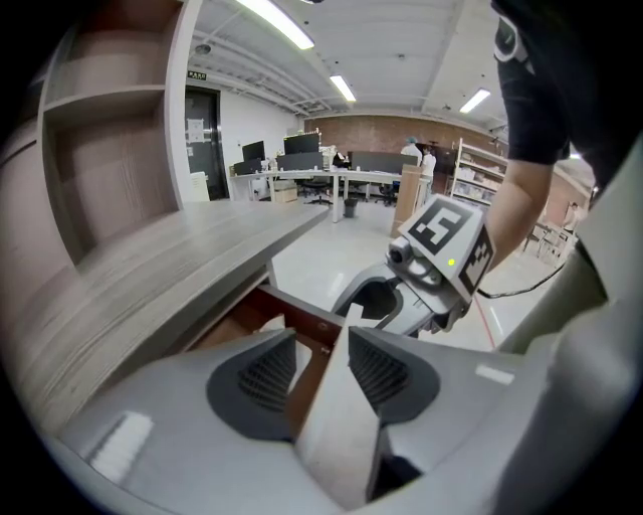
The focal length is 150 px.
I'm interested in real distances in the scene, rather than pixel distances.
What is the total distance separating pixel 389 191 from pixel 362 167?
190.3 cm

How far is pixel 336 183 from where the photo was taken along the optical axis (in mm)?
1985

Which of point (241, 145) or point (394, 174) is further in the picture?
point (241, 145)

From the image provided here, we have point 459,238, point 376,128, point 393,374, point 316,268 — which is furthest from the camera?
point 376,128

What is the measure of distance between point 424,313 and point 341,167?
2187 mm

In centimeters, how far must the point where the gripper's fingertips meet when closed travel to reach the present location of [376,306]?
10.9

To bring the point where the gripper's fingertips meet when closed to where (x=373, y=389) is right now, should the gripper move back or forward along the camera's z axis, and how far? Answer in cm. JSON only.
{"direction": "back", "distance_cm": 2.8}

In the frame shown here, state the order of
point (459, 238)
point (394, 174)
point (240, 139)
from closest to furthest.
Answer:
1. point (459, 238)
2. point (394, 174)
3. point (240, 139)

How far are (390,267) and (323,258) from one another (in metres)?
1.338

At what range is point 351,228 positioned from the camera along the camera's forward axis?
7.028ft

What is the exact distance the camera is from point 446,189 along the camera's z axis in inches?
129.72

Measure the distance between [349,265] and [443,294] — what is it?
51.18 inches

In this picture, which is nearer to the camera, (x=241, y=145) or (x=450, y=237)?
(x=450, y=237)

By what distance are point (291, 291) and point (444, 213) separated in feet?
3.652

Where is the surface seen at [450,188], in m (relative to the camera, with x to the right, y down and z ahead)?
(3.469, -1.827, 3.229)

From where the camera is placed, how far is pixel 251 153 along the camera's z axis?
2443 millimetres

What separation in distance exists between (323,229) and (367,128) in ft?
12.850

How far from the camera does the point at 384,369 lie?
7.5cm

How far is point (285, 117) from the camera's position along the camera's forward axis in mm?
3460

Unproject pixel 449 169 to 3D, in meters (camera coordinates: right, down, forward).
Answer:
(3.352, -2.289, 3.020)

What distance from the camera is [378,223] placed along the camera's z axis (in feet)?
7.707

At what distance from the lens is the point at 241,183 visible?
3.060 meters

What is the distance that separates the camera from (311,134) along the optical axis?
71.51 inches

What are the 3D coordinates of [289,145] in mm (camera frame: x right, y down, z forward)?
(-520, -1699, 2013)

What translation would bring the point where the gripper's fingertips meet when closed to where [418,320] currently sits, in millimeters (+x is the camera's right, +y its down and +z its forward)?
(76, 4, 5)

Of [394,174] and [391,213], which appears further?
[391,213]

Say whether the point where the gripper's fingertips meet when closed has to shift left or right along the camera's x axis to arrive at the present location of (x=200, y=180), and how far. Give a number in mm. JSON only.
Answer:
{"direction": "left", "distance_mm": 676}
